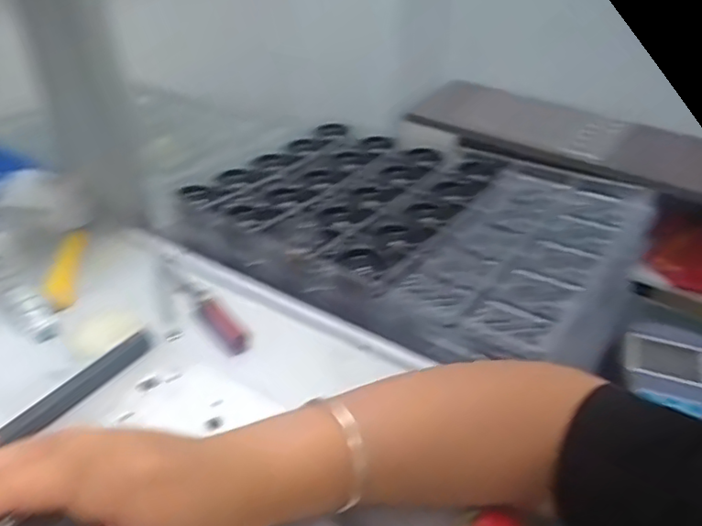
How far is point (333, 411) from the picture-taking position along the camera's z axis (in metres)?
0.35

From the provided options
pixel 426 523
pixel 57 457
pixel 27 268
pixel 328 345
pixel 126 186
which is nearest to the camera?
pixel 57 457

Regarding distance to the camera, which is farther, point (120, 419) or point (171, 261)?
point (171, 261)

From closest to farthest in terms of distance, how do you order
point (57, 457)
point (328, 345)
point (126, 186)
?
point (57, 457) < point (328, 345) < point (126, 186)

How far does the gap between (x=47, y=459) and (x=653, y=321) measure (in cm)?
62.1

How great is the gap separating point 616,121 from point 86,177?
37.60 inches

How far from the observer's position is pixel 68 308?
0.52 m

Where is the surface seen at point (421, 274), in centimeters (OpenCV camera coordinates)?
(6.1, 1.0, 53.9)

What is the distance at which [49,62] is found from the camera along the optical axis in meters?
0.58

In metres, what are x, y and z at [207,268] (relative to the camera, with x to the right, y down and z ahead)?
(-0.134, 0.006, 0.580)

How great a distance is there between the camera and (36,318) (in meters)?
0.51

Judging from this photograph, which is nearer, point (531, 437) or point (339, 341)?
point (531, 437)

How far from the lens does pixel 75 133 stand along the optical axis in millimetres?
615

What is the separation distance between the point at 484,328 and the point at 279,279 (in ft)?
0.63

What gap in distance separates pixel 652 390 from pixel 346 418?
15.97 inches

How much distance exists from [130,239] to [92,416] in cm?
26.1

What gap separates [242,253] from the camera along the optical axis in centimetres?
57.9

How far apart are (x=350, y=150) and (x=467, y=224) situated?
7.83 inches

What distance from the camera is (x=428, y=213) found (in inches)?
23.84

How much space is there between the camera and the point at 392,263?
20.80 inches

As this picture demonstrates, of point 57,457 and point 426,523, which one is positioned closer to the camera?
point 57,457

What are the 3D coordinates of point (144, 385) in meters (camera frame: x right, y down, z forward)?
(-0.137, 0.081, 0.411)

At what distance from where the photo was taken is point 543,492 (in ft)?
1.26
